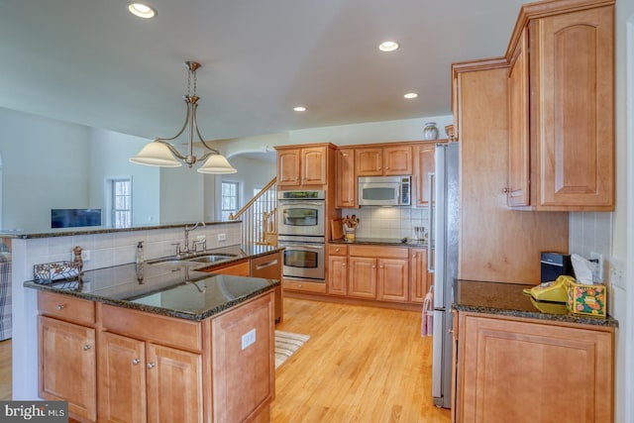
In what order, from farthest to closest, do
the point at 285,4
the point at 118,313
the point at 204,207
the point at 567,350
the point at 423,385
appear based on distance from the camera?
the point at 204,207 → the point at 423,385 → the point at 285,4 → the point at 118,313 → the point at 567,350

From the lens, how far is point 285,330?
3541mm

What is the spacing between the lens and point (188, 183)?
710 cm

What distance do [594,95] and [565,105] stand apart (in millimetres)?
114

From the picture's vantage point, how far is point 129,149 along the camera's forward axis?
7.42 m

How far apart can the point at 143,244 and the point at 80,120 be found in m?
3.59

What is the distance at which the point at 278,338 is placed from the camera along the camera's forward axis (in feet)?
10.8

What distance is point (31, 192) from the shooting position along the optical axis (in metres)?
6.76

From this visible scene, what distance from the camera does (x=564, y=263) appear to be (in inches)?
68.3

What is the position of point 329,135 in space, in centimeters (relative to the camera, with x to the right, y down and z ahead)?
(20, -124, 514)

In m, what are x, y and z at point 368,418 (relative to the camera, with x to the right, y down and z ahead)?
(0.34, 1.37, 2.09)

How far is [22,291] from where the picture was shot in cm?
197

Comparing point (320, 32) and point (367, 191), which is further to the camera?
point (367, 191)

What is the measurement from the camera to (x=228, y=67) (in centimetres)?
297

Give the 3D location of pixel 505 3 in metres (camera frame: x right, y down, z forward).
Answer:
(1.20, -1.32, 2.00)

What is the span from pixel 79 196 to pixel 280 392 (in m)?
7.85

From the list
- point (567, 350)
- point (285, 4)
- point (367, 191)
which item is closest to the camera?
point (567, 350)

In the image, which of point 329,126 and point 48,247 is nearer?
point 48,247

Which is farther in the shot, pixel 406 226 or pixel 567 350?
pixel 406 226

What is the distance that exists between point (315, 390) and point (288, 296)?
251cm

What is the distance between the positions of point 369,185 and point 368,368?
2.51 metres

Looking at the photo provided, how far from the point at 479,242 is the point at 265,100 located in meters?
2.94

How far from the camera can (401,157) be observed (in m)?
4.36
